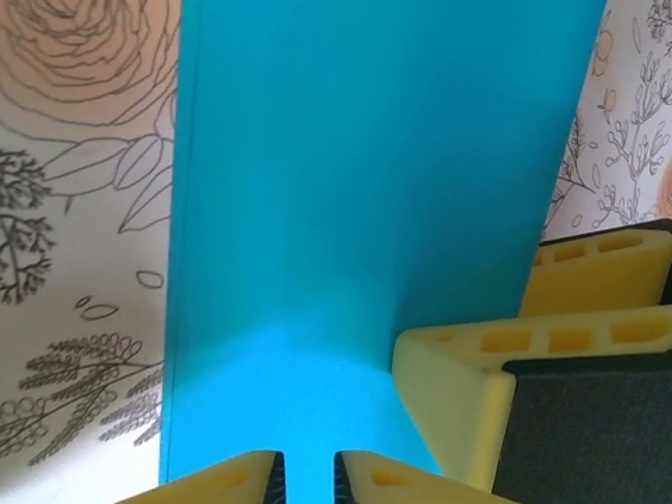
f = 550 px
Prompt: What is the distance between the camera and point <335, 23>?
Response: 4.0 inches

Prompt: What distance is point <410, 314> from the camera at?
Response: 5.3 inches

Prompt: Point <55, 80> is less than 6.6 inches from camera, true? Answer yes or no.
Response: Yes

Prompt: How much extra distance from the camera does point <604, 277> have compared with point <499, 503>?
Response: 2.7 inches

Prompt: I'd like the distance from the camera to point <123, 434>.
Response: 3.9 inches

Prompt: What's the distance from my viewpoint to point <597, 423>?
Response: 3.7 inches

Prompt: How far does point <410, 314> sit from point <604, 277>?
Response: 2.0 inches

